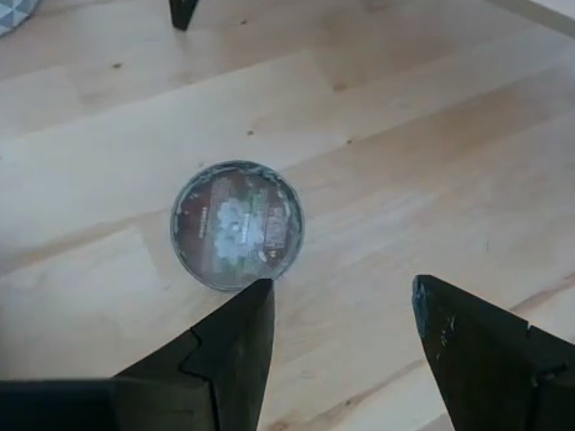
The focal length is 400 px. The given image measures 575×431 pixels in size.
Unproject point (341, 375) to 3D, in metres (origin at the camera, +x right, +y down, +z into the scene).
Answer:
(0.043, 0.127, 0.313)

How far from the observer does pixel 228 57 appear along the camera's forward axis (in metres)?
0.343

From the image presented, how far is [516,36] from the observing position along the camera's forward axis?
0.389m

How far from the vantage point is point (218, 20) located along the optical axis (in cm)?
34.7

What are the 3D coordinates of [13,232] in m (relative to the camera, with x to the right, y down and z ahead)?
(-0.199, 0.012, 0.296)

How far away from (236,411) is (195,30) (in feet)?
1.114

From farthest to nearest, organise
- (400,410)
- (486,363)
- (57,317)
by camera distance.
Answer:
(400,410), (57,317), (486,363)

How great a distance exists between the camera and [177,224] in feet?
0.756

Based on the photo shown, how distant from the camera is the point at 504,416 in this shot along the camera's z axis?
0.064 metres

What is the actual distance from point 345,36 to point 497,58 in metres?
0.154

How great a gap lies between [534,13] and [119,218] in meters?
0.307

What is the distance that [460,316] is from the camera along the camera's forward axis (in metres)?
0.077

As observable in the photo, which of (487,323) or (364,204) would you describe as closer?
(487,323)

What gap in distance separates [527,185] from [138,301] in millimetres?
354

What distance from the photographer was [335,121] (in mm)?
347

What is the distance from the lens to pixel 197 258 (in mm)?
229

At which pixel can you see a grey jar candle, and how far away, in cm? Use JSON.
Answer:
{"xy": [237, 226], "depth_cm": 23.5}

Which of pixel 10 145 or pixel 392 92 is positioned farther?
pixel 392 92
